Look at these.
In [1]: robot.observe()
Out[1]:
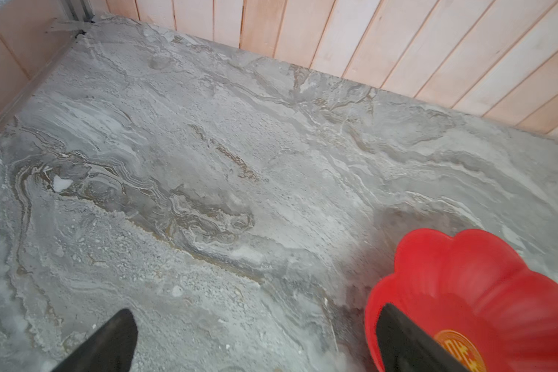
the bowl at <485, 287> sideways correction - right by 269 millimetres
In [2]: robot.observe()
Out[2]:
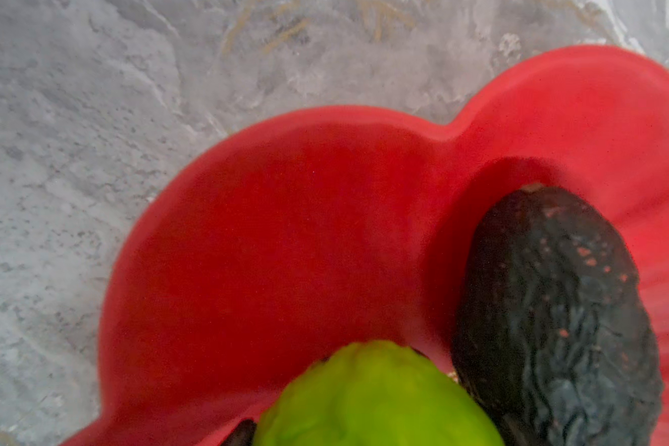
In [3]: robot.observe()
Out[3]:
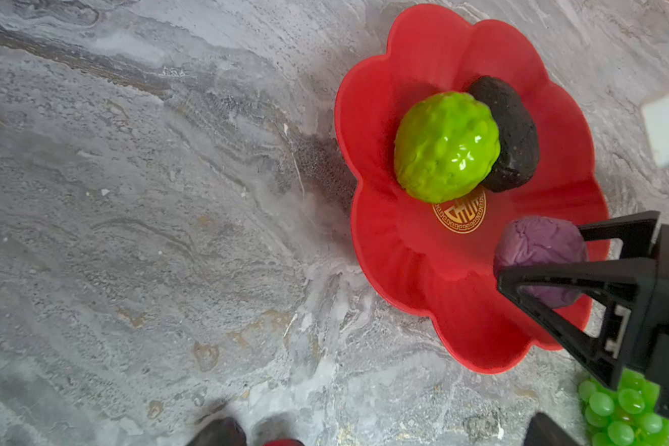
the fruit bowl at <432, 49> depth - 263 millimetres
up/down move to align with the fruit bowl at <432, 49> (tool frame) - up by 94 millimetres
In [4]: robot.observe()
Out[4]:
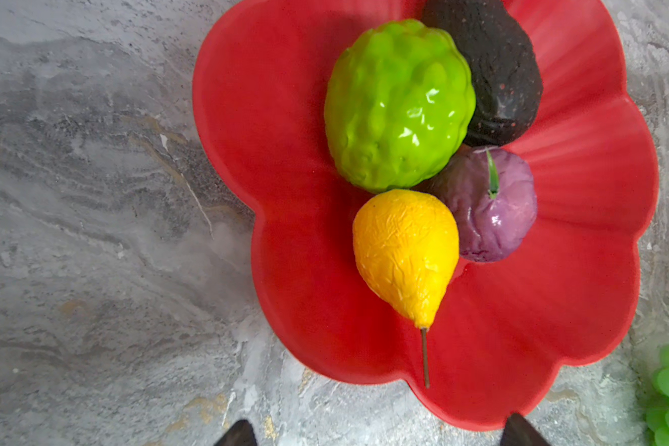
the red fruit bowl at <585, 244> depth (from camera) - 213 millimetres
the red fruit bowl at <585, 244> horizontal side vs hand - right
